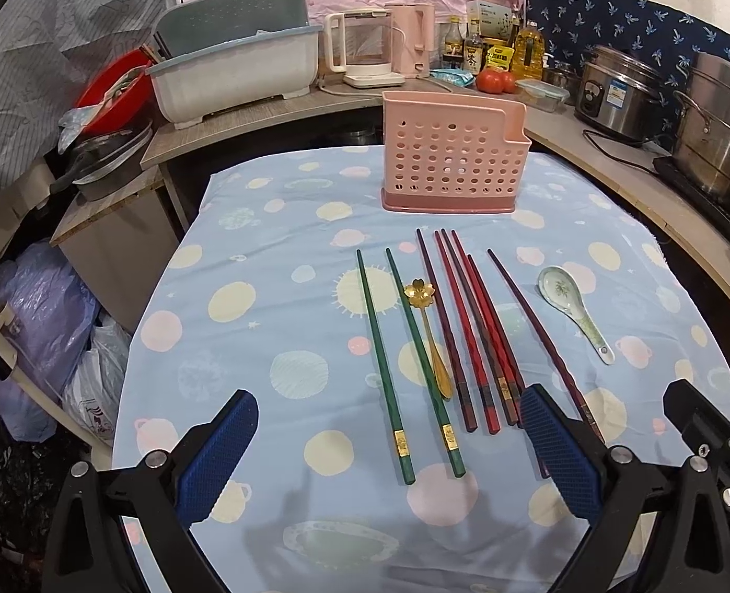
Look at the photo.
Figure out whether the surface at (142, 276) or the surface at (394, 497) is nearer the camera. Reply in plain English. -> The surface at (394, 497) is in front.
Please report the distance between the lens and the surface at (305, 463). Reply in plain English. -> Close to 20.4 cm.
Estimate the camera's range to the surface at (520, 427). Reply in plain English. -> Looks like 20.9 cm.
